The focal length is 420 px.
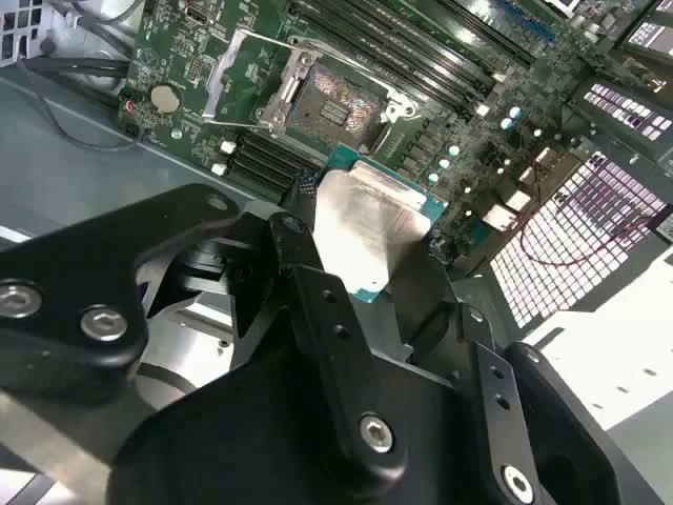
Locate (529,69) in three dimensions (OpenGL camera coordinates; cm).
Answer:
(13.5, 12.5, -28.7)

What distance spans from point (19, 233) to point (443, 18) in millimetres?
275

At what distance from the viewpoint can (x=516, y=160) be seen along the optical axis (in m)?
0.321

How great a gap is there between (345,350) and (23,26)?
1.068ft

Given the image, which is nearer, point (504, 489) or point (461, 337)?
point (504, 489)

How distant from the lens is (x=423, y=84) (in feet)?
0.965

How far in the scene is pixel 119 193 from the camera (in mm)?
268

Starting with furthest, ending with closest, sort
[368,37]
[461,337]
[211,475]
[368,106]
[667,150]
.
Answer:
[368,106] → [368,37] → [667,150] → [461,337] → [211,475]

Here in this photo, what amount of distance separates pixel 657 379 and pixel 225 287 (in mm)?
543

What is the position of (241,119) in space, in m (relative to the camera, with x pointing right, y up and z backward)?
(-0.070, 0.099, -0.313)

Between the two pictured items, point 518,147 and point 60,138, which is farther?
point 518,147

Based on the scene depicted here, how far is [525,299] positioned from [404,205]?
0.183m

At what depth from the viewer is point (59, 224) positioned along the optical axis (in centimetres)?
21.9

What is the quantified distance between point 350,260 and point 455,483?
0.087m

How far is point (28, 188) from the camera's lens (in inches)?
9.04

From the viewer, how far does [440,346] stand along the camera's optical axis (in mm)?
106

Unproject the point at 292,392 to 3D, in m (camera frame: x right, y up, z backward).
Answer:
(-0.007, -0.024, -0.071)

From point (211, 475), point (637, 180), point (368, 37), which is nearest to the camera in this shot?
point (211, 475)

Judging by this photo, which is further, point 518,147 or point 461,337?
point 518,147

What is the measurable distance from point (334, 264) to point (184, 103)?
0.227 meters

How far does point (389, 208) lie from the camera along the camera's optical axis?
0.472 feet

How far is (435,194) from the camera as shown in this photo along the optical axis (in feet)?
1.128

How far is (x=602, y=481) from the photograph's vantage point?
0.273 feet
